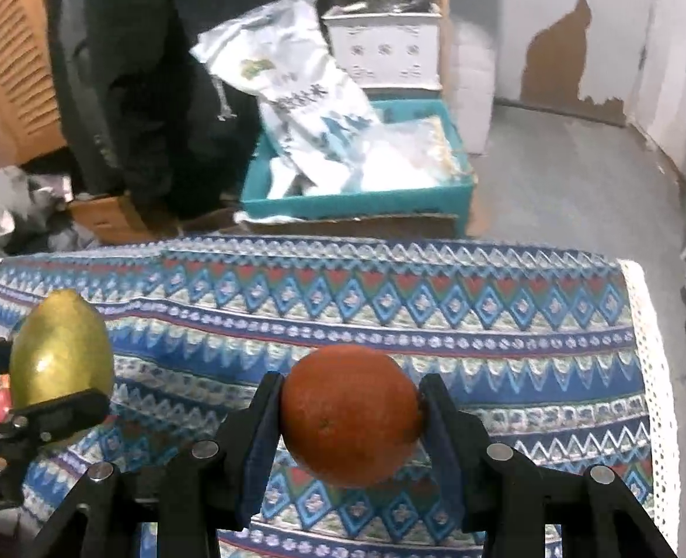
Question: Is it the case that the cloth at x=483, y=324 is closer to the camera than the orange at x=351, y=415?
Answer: No

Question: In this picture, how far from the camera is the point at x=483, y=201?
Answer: Looks like 99.1 cm.

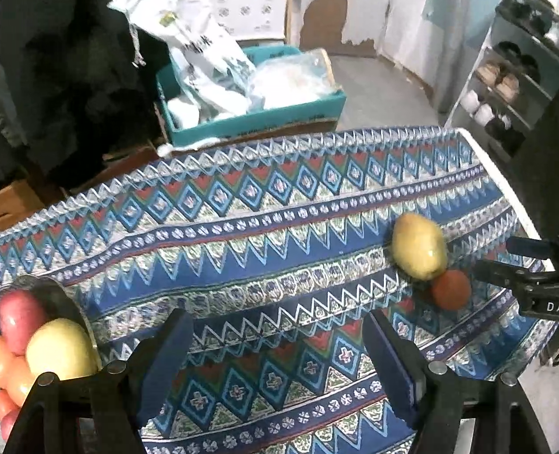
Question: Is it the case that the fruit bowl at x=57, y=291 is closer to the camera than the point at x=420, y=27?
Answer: Yes

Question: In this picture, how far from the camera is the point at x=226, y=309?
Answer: Looks like 24.0 cm.

